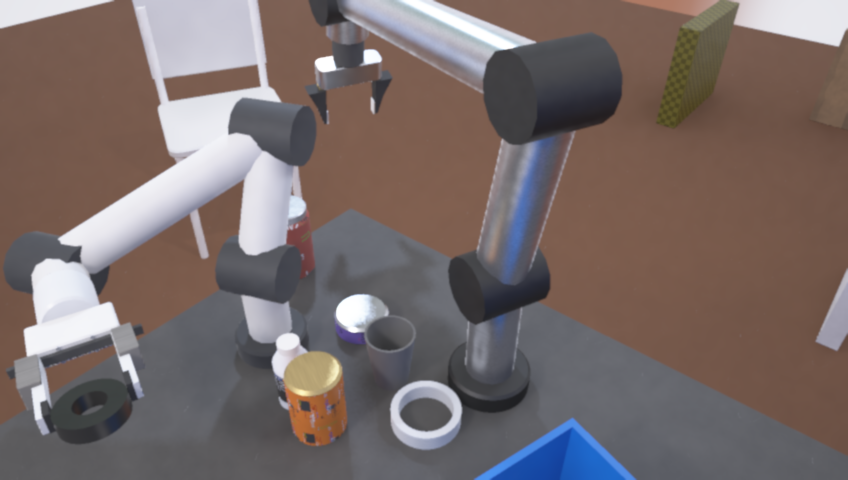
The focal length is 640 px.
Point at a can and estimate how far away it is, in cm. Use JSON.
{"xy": [357, 316], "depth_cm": 99.5}
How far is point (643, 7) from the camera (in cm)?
490.8
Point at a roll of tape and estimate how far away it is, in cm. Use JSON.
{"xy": [420, 436], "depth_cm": 83.3}
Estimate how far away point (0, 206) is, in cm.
266.9
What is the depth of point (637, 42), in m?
4.295
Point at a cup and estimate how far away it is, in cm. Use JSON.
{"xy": [390, 339], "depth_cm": 93.4}
